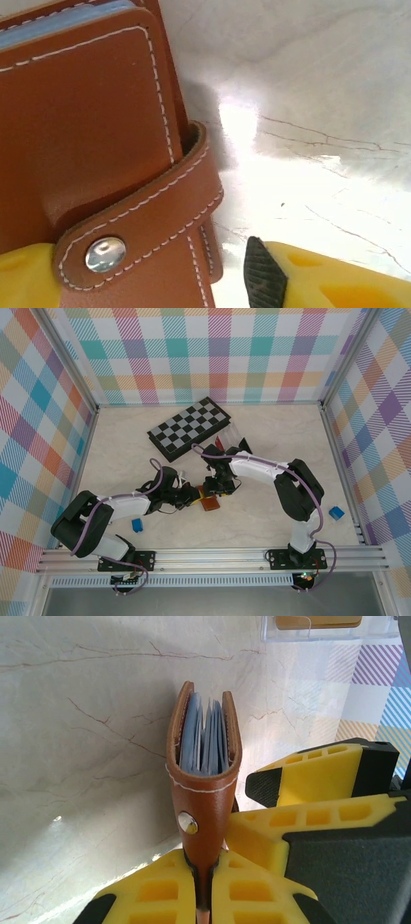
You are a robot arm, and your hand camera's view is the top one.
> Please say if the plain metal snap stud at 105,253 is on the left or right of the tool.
left
